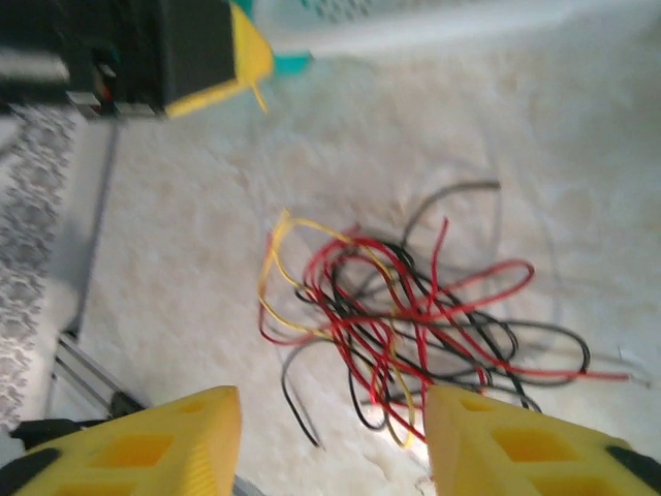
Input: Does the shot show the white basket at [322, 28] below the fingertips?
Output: No.
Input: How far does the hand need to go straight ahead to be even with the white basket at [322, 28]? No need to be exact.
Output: Around 8 inches forward.
